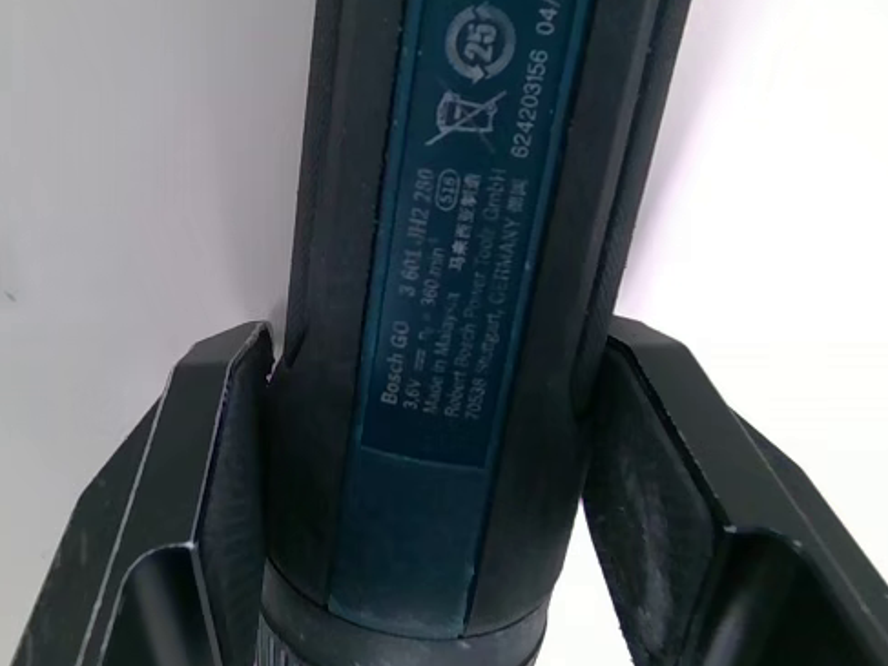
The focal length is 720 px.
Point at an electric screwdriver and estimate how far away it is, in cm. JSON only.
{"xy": [504, 0], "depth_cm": 6.2}
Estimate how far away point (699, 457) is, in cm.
6.2
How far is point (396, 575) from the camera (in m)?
0.079
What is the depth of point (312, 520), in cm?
8.0
